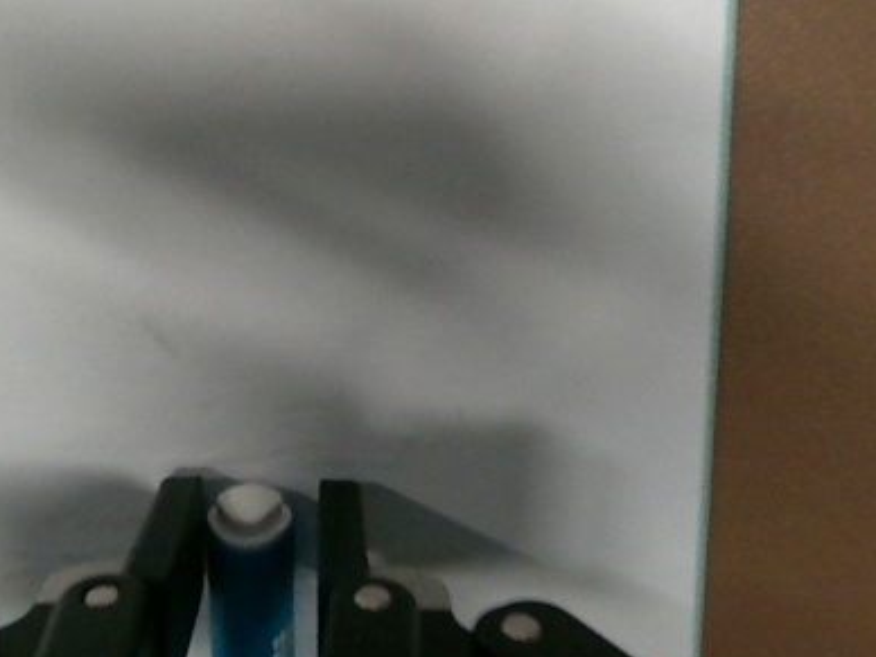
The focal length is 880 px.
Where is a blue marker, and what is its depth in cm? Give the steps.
Pixel: (249, 631)
Edges: (211, 619), (292, 619)
Apparent span = 292 − 211 = 81 px
Physical span ≈ 1.4 cm
Distance = focal length × physical span ÷ apparent span = 880 × 1.4 ÷ 81 = 15.2 cm
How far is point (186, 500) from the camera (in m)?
0.151
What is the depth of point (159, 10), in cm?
14.2
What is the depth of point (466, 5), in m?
0.139
